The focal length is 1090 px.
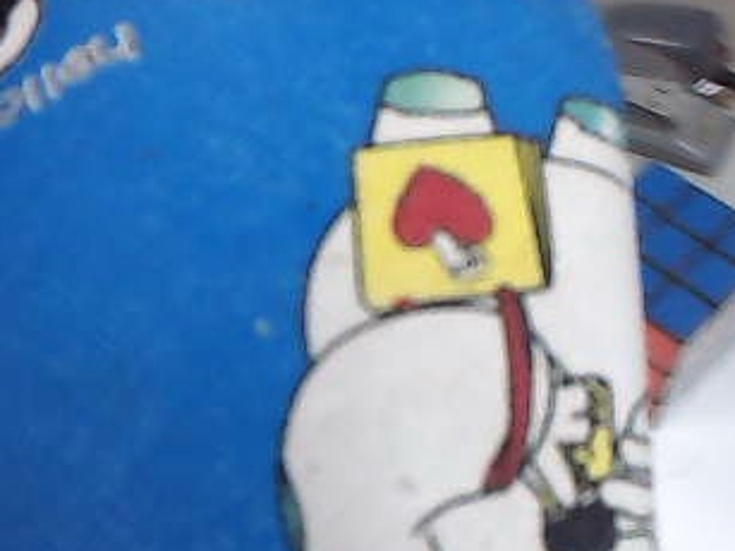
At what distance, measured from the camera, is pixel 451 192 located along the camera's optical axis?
0.084 m

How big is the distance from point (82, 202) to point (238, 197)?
1.2 cm

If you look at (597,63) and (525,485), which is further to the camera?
(597,63)

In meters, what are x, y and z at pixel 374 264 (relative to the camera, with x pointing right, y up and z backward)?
(0.001, 0.001, -0.082)

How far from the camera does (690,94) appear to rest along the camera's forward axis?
48.3 cm

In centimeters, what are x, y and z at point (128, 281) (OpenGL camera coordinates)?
(-1.8, 0.0, -8.1)

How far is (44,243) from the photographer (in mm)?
85

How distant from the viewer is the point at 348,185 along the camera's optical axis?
84 millimetres

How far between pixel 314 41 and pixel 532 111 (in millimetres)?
18

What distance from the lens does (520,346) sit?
0.081m

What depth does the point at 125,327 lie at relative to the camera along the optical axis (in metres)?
0.080

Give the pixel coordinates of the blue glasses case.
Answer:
(266, 425)

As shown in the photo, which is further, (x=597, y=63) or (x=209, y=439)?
(x=597, y=63)

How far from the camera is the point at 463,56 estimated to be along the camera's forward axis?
9.0cm

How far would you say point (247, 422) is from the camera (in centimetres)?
7.7

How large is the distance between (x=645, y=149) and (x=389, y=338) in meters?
0.422
